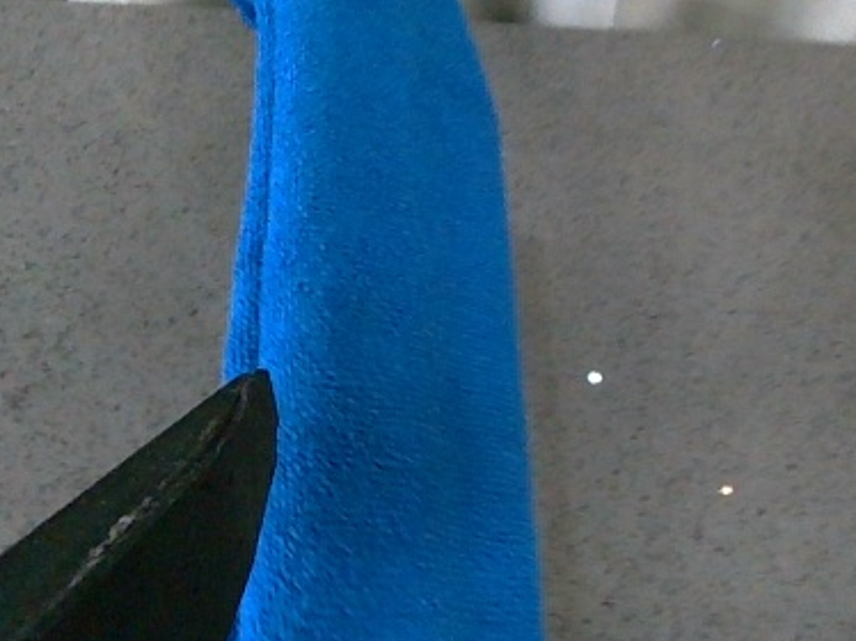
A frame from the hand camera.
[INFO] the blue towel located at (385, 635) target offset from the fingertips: 0.047 m to the left; 0.114 m down; 0.053 m forward
